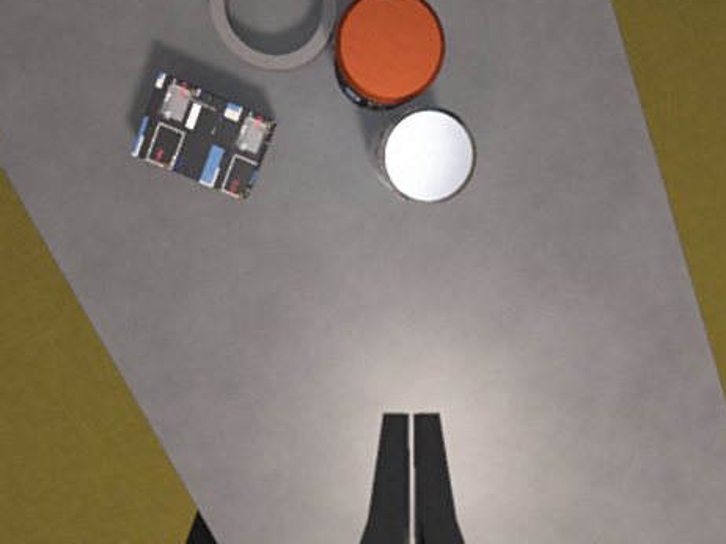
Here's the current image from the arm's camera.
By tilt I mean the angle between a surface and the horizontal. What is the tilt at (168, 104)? 0 deg
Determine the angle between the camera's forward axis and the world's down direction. 14 deg
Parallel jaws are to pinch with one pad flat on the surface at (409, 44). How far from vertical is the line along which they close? 0 deg
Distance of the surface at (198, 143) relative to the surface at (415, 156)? 183 mm
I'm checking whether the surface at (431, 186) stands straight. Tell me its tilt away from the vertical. 90 deg
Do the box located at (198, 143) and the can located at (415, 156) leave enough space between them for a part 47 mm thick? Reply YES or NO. YES
